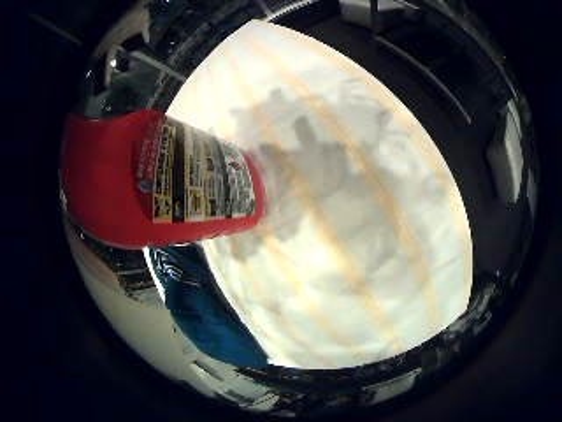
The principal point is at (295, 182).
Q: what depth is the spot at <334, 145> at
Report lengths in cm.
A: About 12.8 centimeters.
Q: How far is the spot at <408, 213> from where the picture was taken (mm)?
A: About 96 millimeters.
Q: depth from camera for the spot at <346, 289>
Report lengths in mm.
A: About 105 millimeters.
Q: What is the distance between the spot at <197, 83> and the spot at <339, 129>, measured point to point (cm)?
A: About 43.6 centimeters.
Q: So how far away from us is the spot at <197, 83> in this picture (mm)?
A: About 277 millimeters.
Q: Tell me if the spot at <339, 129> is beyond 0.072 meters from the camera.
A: Yes.
